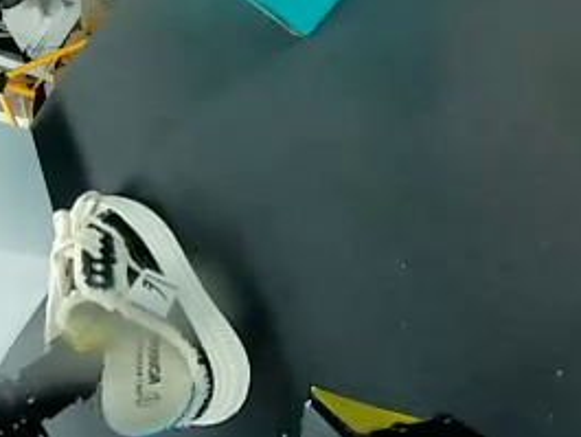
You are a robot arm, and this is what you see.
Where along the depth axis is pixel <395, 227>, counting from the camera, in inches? 11.3in
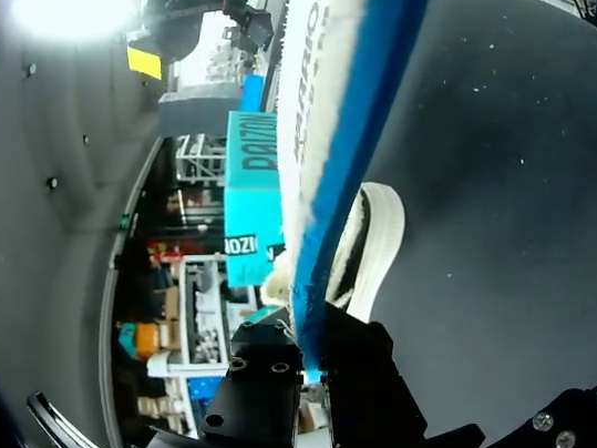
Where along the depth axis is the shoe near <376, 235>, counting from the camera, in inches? 8.1in
